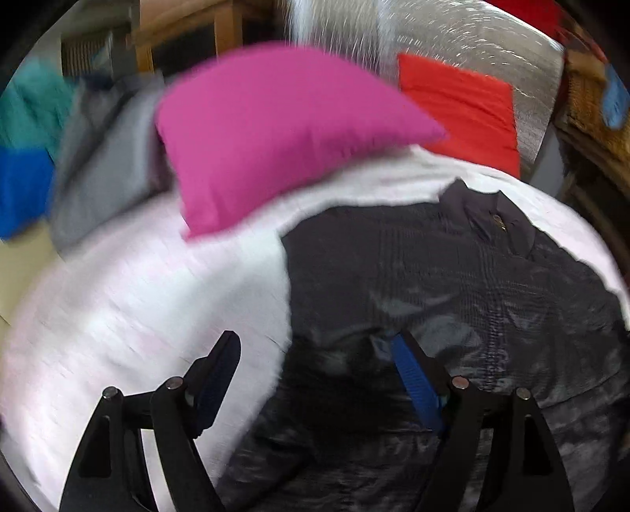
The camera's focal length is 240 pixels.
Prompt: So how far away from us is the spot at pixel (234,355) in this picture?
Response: 0.098 metres

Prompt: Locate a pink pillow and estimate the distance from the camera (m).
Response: (276,130), 0.223 metres

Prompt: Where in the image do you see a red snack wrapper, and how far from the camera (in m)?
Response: No red snack wrapper in view, so I can't say.

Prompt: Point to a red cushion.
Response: (465,110)

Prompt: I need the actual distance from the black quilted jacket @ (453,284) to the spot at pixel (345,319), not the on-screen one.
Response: 0.092 metres

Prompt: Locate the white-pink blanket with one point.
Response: (138,295)

